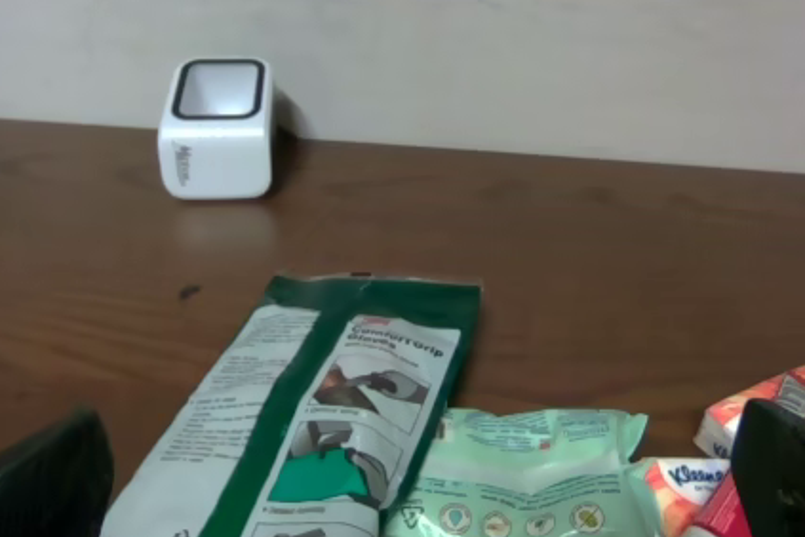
what move, relative to the hand itself, reaches the pale green packet
=> 4.9 cm to the right, 13.6 cm down, 12.0 cm forward
How far do you have to raise or lower the gripper, in its own frame, to point straight at the package at 274,469?
=> 12.4 cm down
how far left or right do the fingers have to go to be in line with the package at 274,469
=> 5.8 cm to the left
Which side of the fingers is the white barcode scanner on, and how far over?
=> 15.8 cm to the left
How far must the end effector move forward until its tips are level with the package at 274,469?
=> approx. 12.1 cm
How far in front of the end effector tip, along its axis, is the white barcode scanner?
=> approx. 40.8 cm
